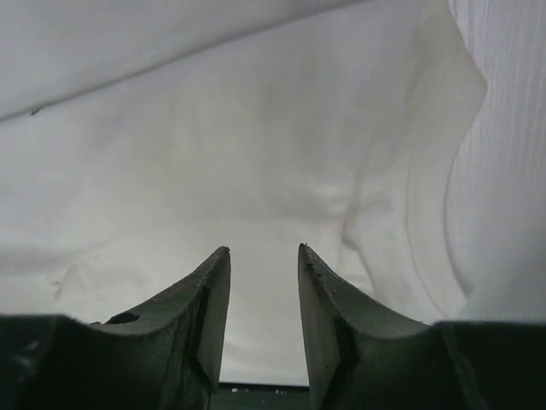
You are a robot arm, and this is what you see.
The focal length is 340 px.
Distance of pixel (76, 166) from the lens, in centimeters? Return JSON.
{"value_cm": 20.8}
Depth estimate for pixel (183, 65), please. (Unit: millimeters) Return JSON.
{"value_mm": 164}
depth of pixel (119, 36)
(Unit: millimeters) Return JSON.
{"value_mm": 161}
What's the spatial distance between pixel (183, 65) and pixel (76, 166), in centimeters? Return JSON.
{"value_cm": 10.2}
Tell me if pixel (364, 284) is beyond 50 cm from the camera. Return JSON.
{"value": false}
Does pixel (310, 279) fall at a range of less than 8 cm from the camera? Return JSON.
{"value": false}
